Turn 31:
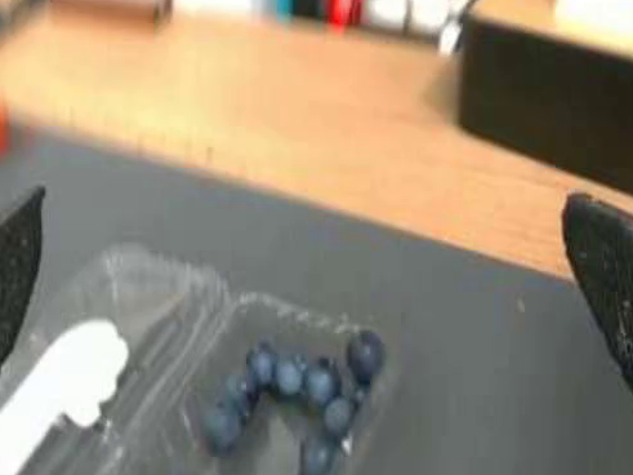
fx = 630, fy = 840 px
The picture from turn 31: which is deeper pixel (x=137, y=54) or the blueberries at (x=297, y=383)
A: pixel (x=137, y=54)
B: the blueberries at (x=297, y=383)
A
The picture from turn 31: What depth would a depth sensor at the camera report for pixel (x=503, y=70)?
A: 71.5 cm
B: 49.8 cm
B
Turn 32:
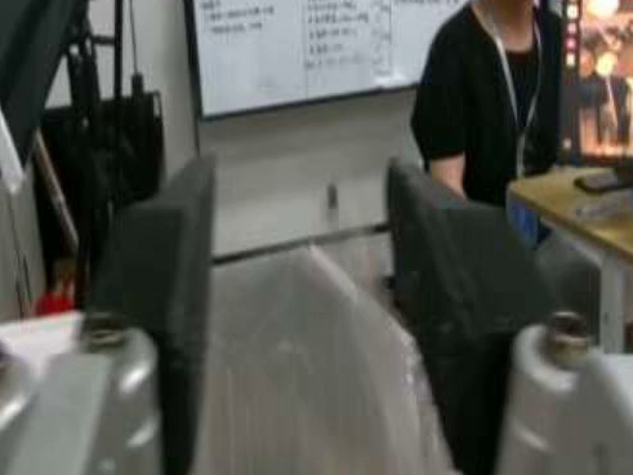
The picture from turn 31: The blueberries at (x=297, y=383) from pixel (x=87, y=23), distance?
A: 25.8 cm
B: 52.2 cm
B
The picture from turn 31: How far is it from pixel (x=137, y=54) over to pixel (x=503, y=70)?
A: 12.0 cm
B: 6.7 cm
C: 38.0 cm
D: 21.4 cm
C
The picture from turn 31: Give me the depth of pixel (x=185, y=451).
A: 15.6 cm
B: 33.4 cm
B
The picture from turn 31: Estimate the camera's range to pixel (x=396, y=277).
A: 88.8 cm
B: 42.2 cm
B
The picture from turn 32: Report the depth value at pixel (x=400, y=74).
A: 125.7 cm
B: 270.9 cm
B
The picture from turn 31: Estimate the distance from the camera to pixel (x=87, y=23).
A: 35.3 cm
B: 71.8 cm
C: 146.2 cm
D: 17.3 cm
B
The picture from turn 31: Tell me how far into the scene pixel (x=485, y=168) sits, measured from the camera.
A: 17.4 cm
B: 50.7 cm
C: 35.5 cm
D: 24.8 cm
B
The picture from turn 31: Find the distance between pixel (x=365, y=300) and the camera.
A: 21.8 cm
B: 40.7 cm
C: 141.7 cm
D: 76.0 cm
B
